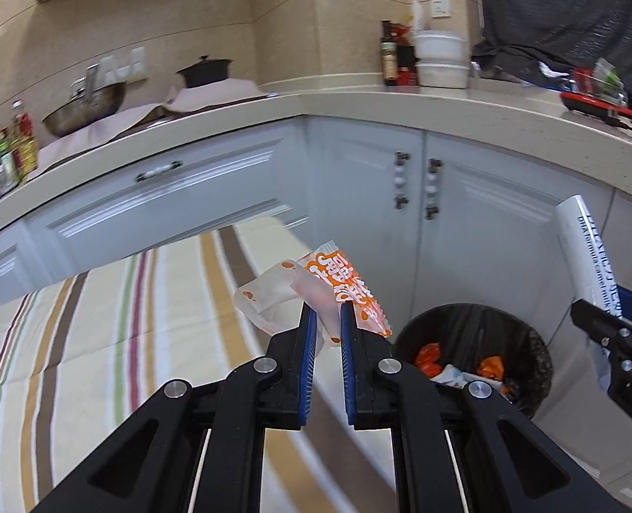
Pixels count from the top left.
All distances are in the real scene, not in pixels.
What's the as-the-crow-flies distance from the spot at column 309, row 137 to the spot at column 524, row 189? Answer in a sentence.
I get 589 millimeters.
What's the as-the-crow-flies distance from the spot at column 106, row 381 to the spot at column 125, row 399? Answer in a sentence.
I get 40 millimeters.
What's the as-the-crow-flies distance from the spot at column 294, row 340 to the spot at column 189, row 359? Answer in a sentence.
I get 205 millimeters.
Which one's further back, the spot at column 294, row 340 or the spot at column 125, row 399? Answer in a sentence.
The spot at column 125, row 399 is the more distant one.
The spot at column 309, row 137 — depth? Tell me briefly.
About 769 millimeters.
